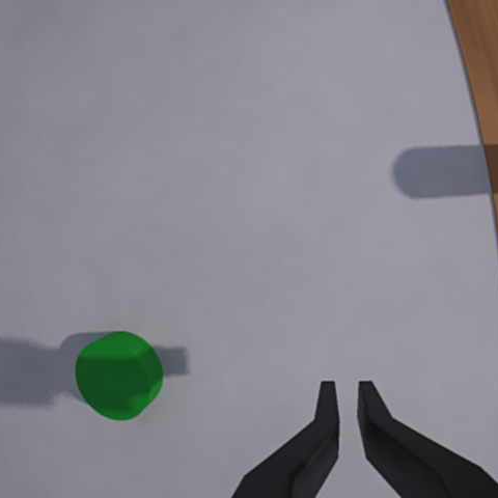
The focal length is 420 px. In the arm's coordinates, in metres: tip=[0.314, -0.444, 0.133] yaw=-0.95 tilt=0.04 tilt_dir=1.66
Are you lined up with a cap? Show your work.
Cap: at (118, 375)
Spot straight below the gripper: (340, 344)
Error right in the image ≈ -0.094 m
Error up in the image ≈ -0.013 m
Image right, in the arm's axes = (cos(yaw), sin(yaw)) = (cos(-0.95), sin(-0.95)) = (0.582, -0.813)
Image up, in the arm's axes = (-sin(yaw), cos(yaw)) = (0.813, 0.582)
Move = error right × image right + error up × image up = -0.094 × (0.582, -0.813) + (-0.013) × (0.813, 0.582) = (-0.065, 0.069) m
Target = tip + move = (0.314, -0.444) + (-0.065, 0.069) = (0.249, -0.375) m
Distance to move = √((-0.065)² + 0.069²) = 0.095 m
Lined up (within 0.02 m)? 0.095 ≥ 0.02, so no
